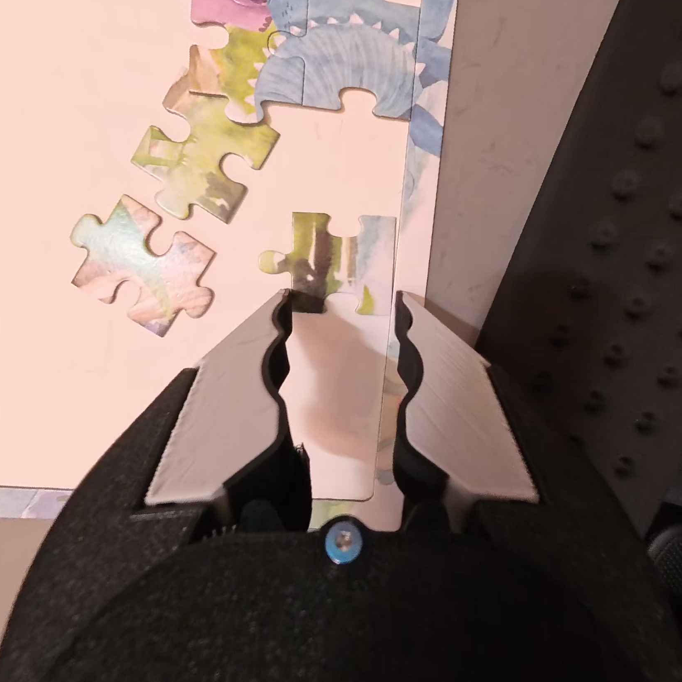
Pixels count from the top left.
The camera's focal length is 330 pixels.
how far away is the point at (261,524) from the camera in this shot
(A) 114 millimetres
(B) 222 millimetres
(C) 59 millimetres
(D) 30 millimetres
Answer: (C)
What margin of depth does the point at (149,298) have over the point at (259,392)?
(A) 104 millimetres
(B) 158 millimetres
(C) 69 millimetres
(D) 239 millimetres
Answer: (C)
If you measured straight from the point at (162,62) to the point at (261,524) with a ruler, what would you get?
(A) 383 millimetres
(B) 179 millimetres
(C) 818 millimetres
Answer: (B)
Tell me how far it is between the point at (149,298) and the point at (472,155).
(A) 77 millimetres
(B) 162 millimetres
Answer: (B)
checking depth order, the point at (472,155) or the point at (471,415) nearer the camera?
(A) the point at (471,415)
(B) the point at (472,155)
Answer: (A)
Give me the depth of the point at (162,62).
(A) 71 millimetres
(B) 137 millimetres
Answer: (B)
